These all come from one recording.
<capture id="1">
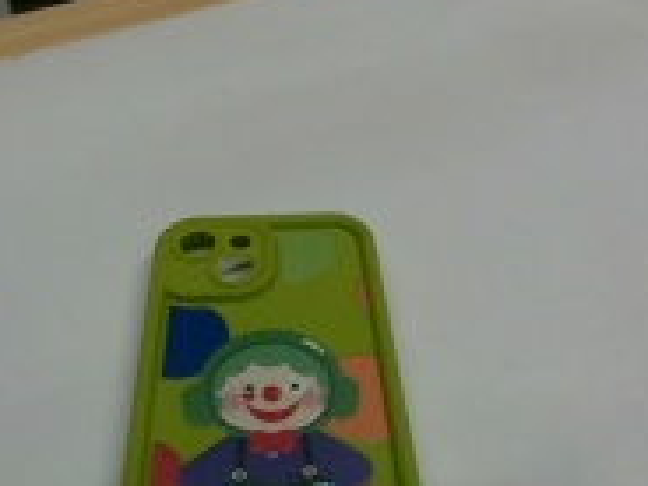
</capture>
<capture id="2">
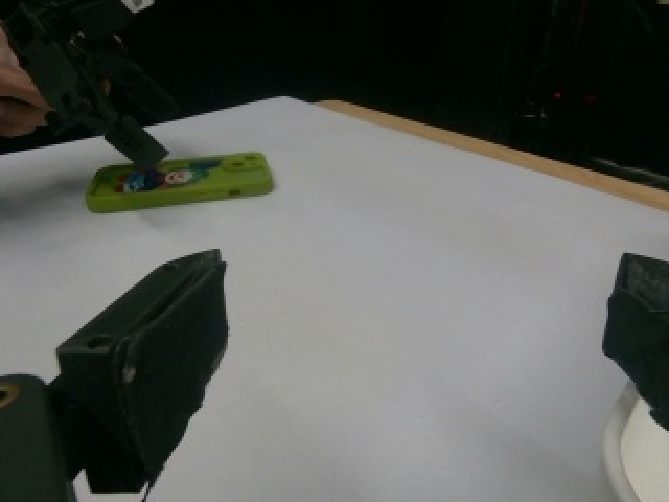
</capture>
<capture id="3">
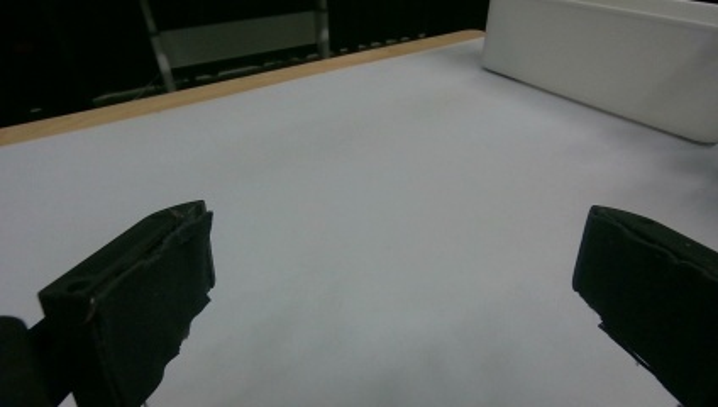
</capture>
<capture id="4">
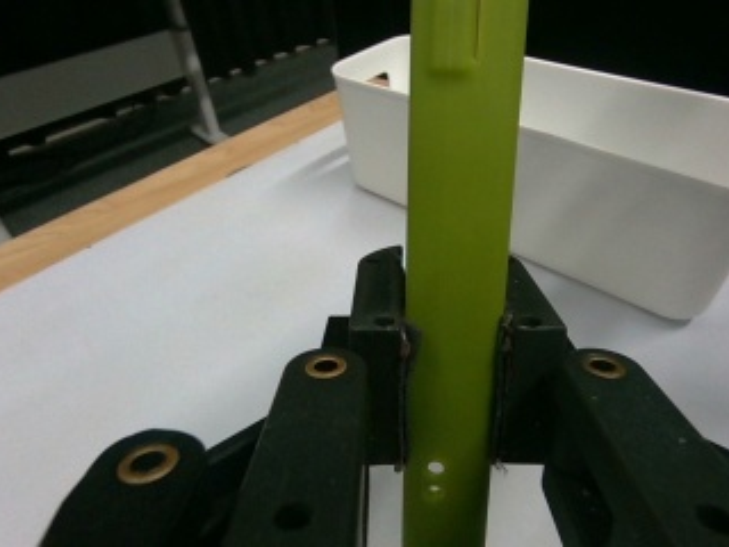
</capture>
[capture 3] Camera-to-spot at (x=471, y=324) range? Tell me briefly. Its depth is about 7.4in.
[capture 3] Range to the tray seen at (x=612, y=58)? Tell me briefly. Close to 14.0in.
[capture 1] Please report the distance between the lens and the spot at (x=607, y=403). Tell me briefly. I'd estimate 8.9in.
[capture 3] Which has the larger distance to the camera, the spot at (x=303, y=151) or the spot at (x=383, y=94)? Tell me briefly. It's the spot at (x=383, y=94).
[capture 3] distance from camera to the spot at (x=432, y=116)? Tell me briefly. The spot at (x=432, y=116) sits about 14.7in away.
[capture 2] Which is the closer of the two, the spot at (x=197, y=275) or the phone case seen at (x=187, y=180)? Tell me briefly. The closer one is the spot at (x=197, y=275).
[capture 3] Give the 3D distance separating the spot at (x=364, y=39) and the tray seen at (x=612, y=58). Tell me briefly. It's about 93.1in.
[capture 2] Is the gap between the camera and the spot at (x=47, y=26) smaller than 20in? Yep.
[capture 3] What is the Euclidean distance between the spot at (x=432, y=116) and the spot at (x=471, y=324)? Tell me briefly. roughly 9.4in
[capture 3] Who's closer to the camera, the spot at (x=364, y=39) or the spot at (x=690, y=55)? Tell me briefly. Closer: the spot at (x=690, y=55)
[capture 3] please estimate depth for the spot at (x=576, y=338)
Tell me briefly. Its depth is about 7.2in.
